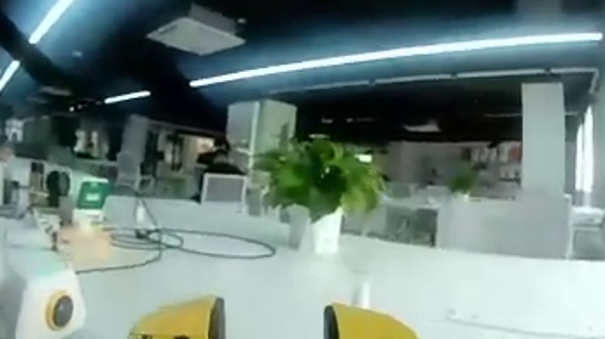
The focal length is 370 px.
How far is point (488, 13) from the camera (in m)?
2.99
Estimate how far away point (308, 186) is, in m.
0.92
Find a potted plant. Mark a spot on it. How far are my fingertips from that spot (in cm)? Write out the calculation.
Where the fingertips would meet: at (314, 280), depth ≈ 12.8 cm
Potted plant: at (315, 177), depth ≈ 91.9 cm
Forward = object depth - fingertip depth = 91.9 - 12.8 = 79.1 cm
Right of the fingertips ≈ 6.8 cm
Down from the fingertips ≈ 6.4 cm
Distance = sqrt(forward^2 + right^2 + down^2) = sqrt(79.1^2 + 6.8^2 + 6.4^2) = 79.6 cm
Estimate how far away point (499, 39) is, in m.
3.28
